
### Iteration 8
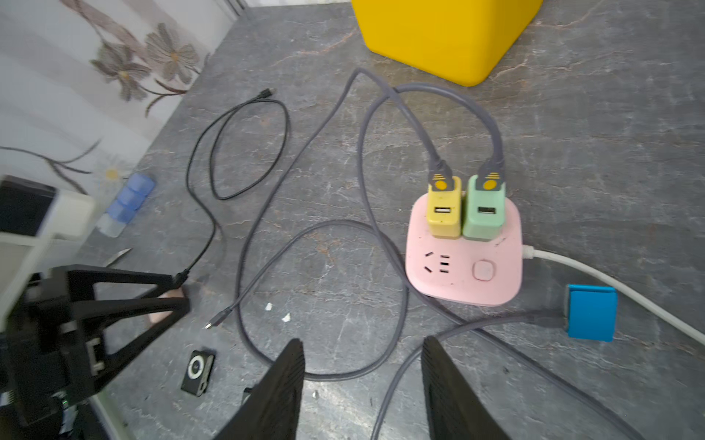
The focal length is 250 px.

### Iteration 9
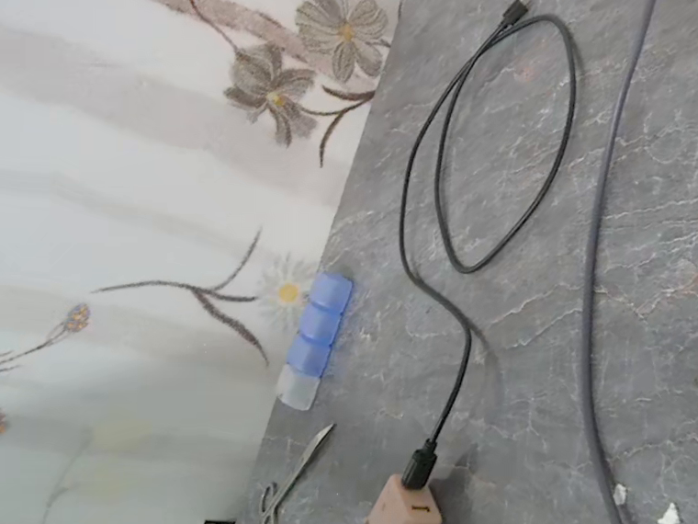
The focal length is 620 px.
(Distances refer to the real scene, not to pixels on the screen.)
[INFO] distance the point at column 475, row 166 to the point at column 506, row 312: 13 cm
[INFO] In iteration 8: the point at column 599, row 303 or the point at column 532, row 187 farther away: the point at column 532, row 187
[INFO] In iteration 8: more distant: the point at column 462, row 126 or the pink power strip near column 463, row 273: the point at column 462, row 126
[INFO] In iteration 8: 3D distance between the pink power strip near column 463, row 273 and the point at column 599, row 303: 9 cm
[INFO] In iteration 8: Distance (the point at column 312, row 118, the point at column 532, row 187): 31 cm
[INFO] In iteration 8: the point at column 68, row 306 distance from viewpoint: 19 cm
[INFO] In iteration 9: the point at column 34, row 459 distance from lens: 69 cm
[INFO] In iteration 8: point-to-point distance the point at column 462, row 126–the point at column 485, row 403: 26 cm
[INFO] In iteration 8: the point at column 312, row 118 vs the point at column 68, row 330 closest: the point at column 68, row 330
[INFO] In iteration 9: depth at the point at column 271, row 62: 73 cm
